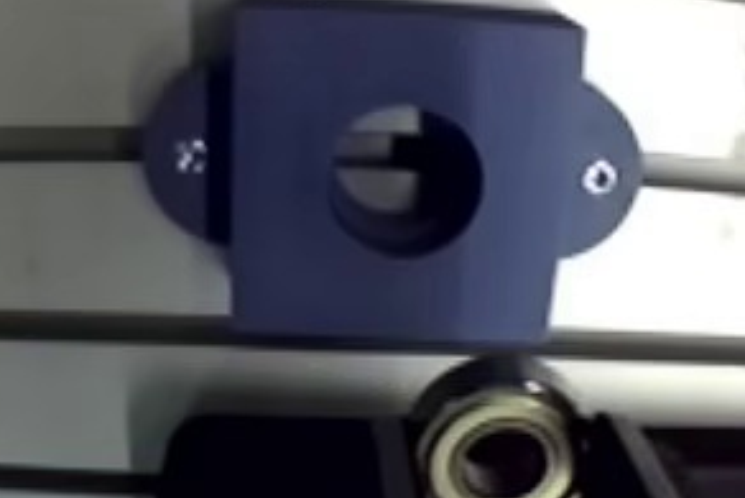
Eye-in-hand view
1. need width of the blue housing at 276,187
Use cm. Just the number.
7.8
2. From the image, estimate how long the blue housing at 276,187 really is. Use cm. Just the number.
12.0
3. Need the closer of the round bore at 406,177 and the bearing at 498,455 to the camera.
bearing
